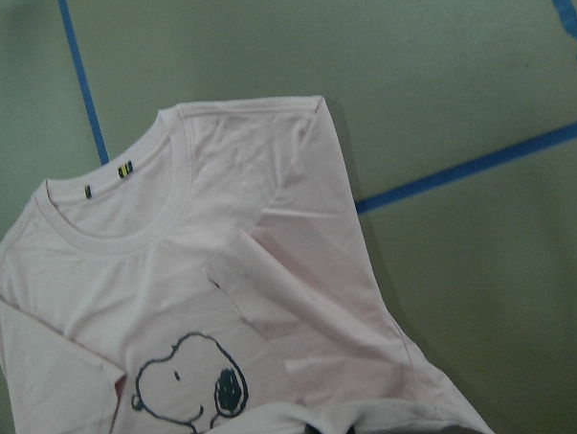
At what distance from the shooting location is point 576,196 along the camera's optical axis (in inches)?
11.37

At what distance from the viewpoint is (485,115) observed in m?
0.31

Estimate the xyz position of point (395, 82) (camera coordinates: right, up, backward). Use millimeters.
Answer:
(81, 101, -331)

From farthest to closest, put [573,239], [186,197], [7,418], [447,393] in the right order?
[7,418]
[186,197]
[447,393]
[573,239]

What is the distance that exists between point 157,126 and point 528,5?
312 mm

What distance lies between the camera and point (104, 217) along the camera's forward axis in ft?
1.41

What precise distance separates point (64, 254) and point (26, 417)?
178mm

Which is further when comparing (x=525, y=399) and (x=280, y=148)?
(x=280, y=148)

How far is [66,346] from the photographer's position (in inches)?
17.32

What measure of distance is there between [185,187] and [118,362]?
0.18 m

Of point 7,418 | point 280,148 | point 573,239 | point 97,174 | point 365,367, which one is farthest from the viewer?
point 7,418

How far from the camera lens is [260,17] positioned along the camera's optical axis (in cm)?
37.2

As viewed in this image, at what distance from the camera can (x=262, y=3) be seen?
1.220 feet

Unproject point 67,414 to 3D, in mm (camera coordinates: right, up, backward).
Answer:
(-218, -195, -440)

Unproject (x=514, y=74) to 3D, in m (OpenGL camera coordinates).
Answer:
(0.156, 0.099, -0.303)

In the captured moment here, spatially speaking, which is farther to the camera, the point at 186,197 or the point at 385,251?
the point at 186,197

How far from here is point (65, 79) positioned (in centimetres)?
45.0

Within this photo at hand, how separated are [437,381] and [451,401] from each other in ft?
0.05

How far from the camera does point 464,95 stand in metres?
0.31

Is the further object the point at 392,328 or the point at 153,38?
the point at 153,38

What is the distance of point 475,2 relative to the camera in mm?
312

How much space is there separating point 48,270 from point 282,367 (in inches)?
10.42

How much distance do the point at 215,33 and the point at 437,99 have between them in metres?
0.20
